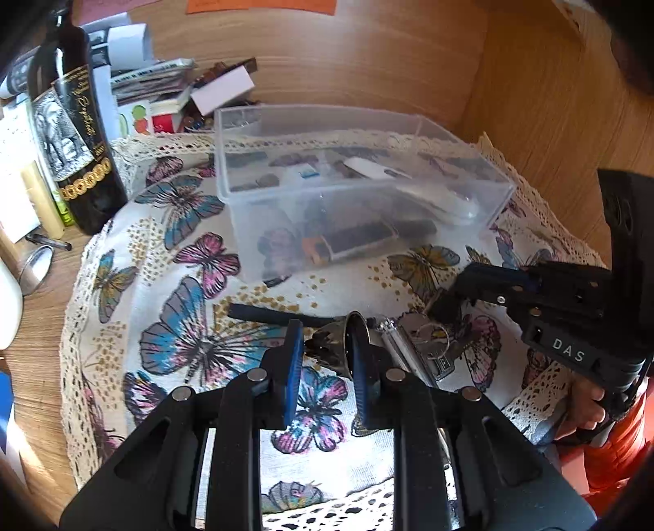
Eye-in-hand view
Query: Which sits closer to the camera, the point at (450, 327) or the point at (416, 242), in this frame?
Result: The point at (450, 327)
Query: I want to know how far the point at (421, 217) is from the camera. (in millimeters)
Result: 174 mm
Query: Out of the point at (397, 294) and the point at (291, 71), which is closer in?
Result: The point at (397, 294)
